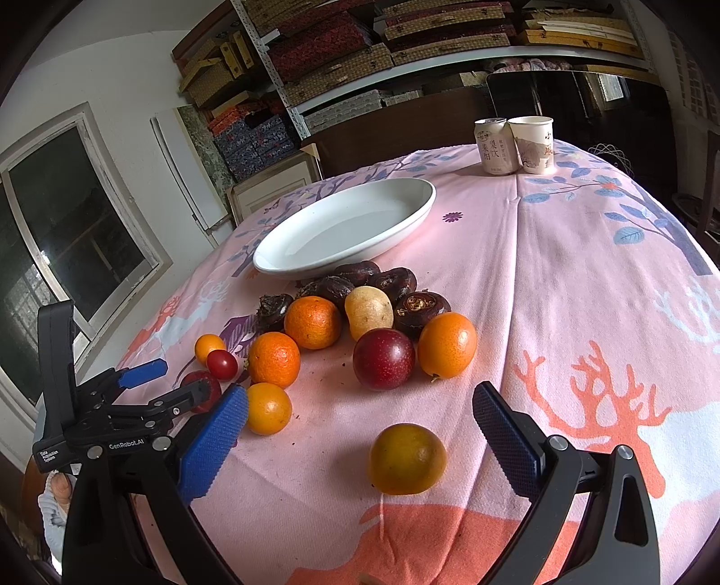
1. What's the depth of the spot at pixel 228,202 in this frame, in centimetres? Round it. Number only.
151
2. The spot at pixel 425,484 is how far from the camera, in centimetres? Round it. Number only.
10
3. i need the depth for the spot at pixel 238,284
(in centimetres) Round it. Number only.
41
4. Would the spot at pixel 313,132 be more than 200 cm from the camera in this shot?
Nope
